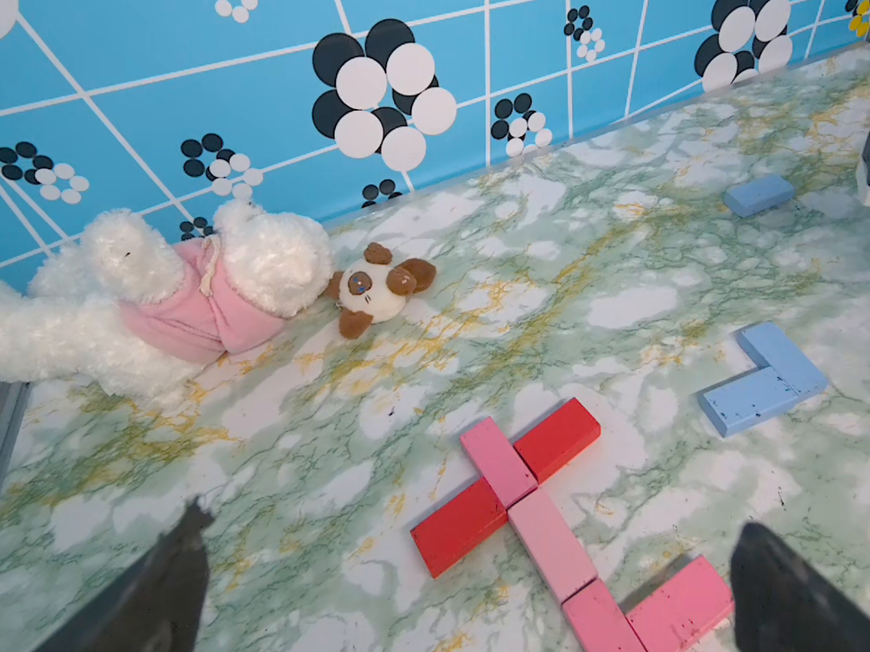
Measured along the approach axis, the fingertips are short of the pink foot block near (686, 607) by 130 mm.
To point right at the pink foot block near (686, 607), I need to shift 134 mm right and 232 mm down.
